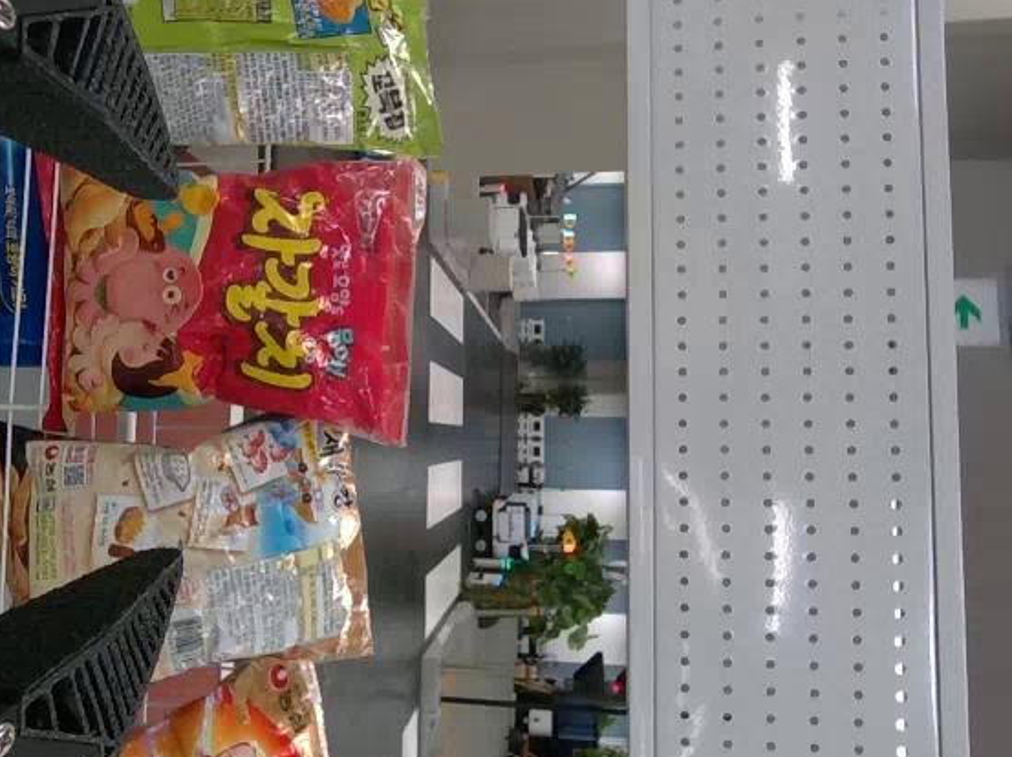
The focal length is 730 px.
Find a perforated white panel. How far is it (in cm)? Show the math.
Location: (795, 377)
Edge pixels: (631, 376), (956, 373)
Apparent span = √((956 - 631)² + (376 - 373)²) = 325 px
Actual span ≈ 19.2 cm
Distance from the camera = focal length × actual span / apparent span = 730 × 19.2 / 325 = 43.1 cm
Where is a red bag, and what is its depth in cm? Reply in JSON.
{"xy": [236, 291], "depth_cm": 41.4}
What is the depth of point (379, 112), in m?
0.479
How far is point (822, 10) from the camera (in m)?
0.449
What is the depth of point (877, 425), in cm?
43.0
